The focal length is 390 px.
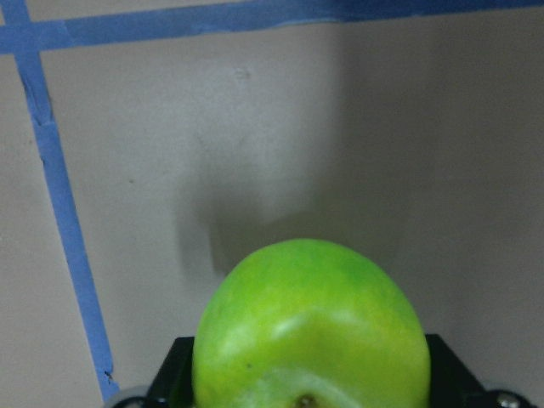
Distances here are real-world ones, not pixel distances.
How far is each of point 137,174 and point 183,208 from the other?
0.074ft

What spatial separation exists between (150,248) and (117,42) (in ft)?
0.27

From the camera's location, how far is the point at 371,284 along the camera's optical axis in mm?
123

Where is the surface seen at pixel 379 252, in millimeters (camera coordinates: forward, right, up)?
(167, 45, -20)

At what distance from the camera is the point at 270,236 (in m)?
0.17

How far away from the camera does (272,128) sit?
0.15 metres

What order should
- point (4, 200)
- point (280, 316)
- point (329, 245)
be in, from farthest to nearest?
point (4, 200) > point (329, 245) > point (280, 316)

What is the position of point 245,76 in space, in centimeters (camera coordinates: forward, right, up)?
(14.5, -1.1, 4.8)

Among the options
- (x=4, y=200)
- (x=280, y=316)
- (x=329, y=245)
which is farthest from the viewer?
(x=4, y=200)

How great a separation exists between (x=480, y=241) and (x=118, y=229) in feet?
0.50

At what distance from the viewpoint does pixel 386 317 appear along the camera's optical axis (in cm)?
11.7

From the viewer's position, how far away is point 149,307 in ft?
0.59

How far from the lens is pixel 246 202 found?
0.528 feet

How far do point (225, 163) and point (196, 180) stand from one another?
14mm

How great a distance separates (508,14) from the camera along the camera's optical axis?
0.445 feet

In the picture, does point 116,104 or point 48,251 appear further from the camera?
point 48,251

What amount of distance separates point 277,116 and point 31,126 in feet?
0.31

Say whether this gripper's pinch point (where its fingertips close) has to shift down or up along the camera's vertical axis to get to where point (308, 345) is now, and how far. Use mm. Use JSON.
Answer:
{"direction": "up", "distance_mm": 18}

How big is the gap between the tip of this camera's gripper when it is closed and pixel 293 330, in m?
0.05

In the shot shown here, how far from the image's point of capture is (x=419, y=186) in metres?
0.16

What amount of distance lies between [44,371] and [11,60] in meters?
0.14

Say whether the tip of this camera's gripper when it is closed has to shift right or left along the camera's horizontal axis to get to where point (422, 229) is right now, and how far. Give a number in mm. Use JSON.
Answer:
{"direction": "right", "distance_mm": 49}

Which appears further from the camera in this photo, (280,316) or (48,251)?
(48,251)

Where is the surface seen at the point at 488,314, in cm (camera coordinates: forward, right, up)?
(17.5, 9.5, -4.8)

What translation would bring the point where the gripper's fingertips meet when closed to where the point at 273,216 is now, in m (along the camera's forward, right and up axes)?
(0.002, -0.013, 0.053)

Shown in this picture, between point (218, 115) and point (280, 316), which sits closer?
point (280, 316)

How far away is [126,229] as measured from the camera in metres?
0.17
